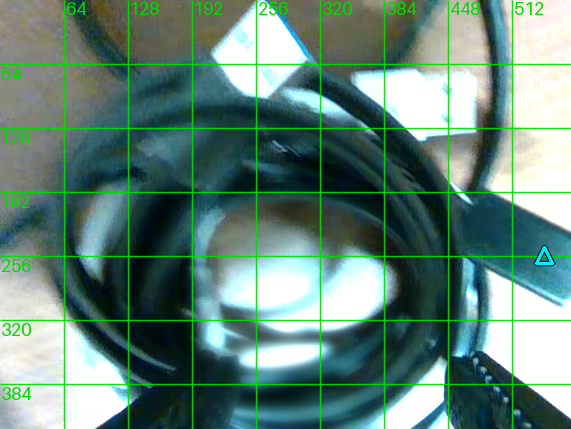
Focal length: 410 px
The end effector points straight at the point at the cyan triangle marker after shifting 61 mm right and 11 mm up.
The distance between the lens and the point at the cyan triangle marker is 123 mm.
